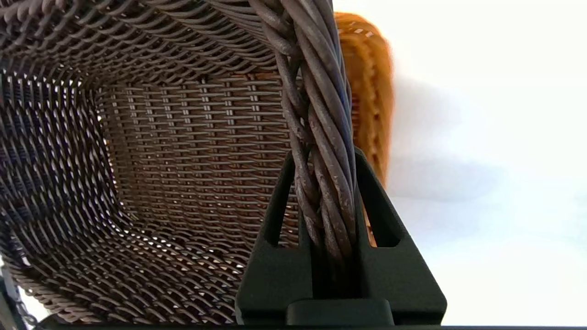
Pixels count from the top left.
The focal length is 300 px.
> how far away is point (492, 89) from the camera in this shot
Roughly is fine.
25 centimetres
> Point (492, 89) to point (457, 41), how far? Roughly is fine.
5 centimetres
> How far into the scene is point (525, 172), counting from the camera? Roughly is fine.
26 centimetres
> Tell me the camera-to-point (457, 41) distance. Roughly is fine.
25 centimetres
